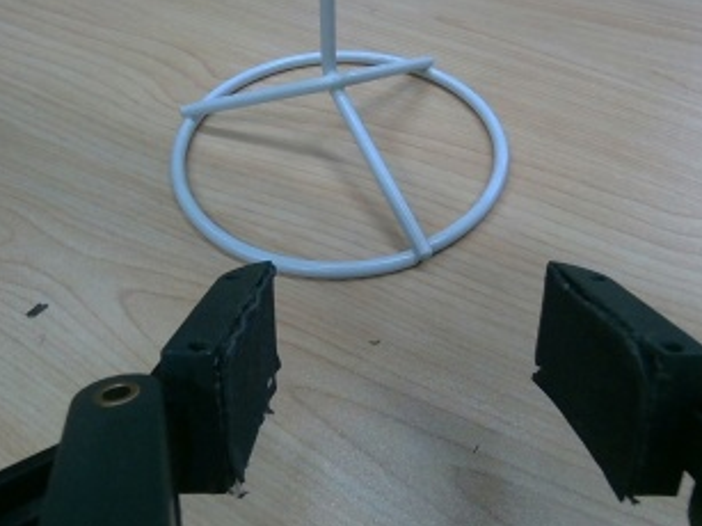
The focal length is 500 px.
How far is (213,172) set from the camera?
20.1 centimetres

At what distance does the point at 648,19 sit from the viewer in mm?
273

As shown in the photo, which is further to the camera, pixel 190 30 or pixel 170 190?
pixel 190 30

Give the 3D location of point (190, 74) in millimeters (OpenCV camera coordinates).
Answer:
(-78, -92, 244)

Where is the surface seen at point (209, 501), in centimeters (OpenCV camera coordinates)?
(-3.6, 6.1, 12.7)

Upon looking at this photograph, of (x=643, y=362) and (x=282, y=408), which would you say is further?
(x=282, y=408)

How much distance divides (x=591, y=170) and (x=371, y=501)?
6.02 inches

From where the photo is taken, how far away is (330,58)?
186 mm

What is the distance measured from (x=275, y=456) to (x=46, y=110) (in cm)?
19.4

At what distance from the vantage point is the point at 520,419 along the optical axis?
0.14 m

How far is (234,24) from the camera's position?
0.28 m

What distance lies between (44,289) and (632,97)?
0.841 ft

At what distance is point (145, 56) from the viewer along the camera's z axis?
0.838 feet

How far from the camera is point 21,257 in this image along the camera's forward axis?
177mm

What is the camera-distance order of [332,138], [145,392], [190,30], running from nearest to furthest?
[145,392], [332,138], [190,30]

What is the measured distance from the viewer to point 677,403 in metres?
0.07

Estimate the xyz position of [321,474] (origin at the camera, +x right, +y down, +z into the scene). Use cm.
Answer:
(-0.8, 5.5, 13.0)

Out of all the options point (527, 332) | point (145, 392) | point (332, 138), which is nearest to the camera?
point (145, 392)

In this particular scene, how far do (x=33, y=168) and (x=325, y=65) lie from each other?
0.13 meters

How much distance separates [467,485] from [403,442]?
0.02 metres

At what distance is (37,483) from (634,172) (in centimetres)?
21.4

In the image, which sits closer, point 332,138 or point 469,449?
point 469,449

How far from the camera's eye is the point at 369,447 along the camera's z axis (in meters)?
0.13
